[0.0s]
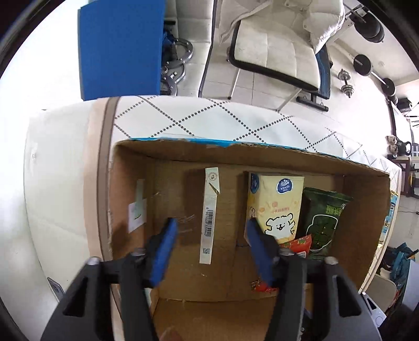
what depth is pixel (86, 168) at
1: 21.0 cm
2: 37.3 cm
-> 1
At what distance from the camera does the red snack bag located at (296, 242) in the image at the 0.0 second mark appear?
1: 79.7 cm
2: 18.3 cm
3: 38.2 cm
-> 2
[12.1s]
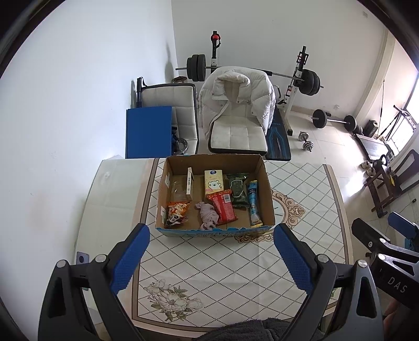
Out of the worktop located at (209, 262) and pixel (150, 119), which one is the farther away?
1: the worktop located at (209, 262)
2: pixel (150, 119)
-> 2
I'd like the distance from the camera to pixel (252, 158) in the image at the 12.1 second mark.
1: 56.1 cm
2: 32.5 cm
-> 1
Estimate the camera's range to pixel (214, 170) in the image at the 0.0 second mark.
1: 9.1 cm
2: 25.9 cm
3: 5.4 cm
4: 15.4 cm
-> 4
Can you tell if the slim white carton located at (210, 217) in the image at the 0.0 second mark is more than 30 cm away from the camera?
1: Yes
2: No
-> 2
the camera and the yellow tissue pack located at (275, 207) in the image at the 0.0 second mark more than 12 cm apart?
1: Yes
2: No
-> 1
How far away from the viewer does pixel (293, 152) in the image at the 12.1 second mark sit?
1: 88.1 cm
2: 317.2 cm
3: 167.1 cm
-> 3
